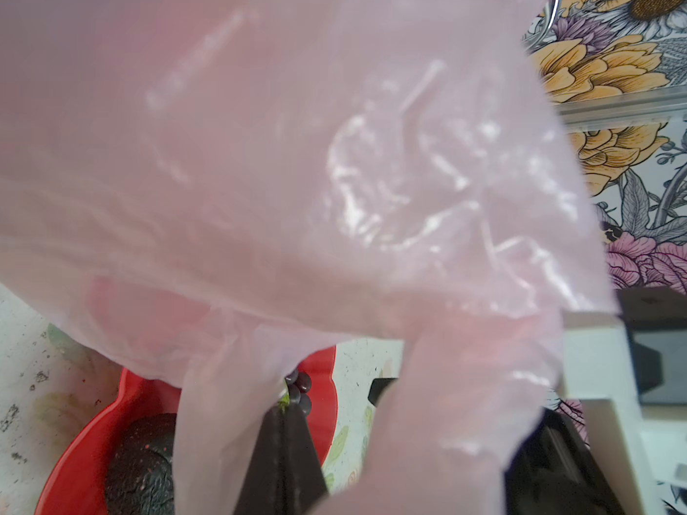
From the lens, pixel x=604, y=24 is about 53 centimetres away.
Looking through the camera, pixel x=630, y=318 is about 13 centimetres away.
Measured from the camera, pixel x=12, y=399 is 15 centimetres away.
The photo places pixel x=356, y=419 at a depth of 51 centimetres.
